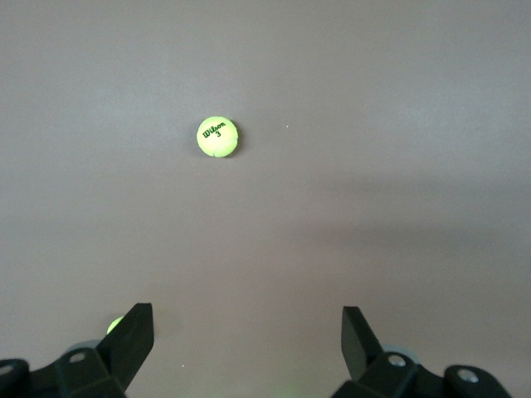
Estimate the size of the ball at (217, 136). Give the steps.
Real size ~ 6.7 cm
Endpoints: (217, 116), (217, 157)
Apparent size = 157 - 116 = 41 px
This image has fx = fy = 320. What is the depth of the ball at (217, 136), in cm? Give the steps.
Distance = focal length * real size / apparent size = 320 * 6.7 / 41 = 52.3 cm
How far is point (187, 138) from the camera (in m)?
0.585
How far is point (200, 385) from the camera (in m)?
0.683
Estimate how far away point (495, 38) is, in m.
0.548
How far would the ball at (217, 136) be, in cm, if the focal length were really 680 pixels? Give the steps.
Distance = focal length * real size / apparent size = 680 * 6.7 / 41 = 111.1 cm
